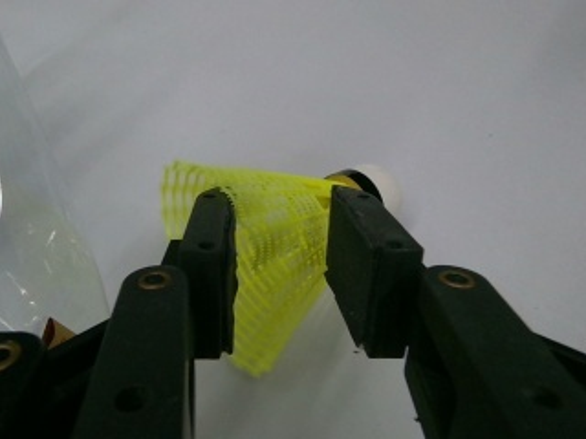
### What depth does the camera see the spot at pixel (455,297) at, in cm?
It's about 7.0 centimetres away.

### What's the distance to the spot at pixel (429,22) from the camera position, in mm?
Roughly 224 millimetres.

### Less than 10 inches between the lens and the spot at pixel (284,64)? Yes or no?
Yes

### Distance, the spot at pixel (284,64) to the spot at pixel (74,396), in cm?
My estimate is 18.3 centimetres.

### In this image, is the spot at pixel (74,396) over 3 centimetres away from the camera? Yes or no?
Yes

